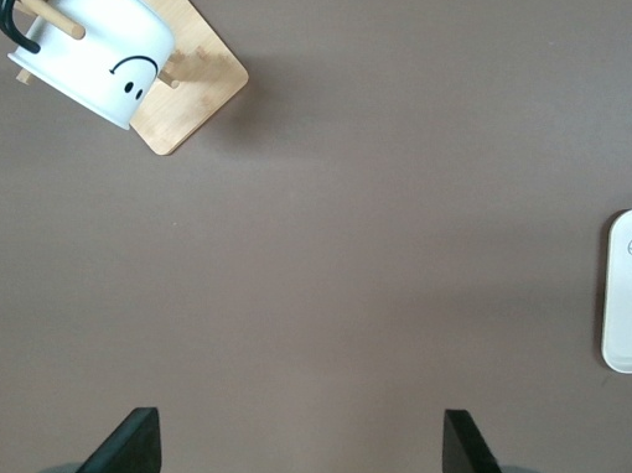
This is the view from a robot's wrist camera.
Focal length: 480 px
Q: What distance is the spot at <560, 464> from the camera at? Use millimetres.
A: The camera is 651 mm from the spot at <560, 464>.
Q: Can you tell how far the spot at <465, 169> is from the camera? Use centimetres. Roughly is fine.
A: Around 62 cm.
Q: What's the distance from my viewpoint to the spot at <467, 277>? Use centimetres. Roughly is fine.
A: Approximately 63 cm.
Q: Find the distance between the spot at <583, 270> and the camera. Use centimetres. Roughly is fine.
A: The depth is 62 cm.
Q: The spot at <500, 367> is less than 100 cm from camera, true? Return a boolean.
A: True
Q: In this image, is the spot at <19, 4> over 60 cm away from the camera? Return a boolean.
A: False
